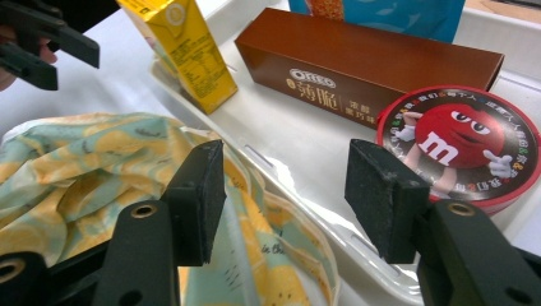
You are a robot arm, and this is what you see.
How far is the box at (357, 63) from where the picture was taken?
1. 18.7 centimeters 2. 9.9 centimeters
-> 1. 18.7 centimeters
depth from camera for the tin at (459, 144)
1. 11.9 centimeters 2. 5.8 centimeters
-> 1. 11.9 centimeters
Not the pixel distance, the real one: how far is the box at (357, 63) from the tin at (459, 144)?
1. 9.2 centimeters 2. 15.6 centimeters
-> 1. 9.2 centimeters
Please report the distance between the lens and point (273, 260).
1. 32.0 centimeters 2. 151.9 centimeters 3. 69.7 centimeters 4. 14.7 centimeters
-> 4. 14.7 centimeters
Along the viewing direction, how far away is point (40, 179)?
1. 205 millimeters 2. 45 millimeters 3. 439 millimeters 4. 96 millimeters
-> 1. 205 millimeters
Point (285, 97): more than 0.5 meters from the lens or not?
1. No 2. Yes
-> 1. No
